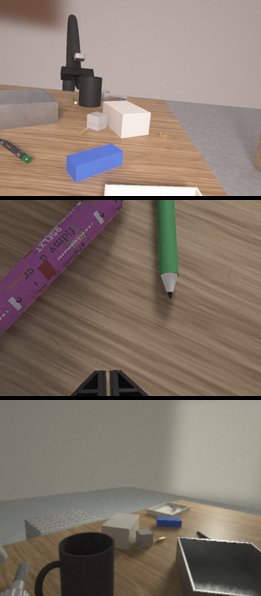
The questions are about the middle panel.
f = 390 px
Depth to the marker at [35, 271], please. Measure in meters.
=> 0.156 m
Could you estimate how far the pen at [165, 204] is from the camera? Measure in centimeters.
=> 17.9 cm
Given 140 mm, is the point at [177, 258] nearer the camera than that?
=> No
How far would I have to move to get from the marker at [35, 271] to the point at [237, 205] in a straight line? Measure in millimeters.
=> 103 mm
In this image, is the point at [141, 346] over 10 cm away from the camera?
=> Yes
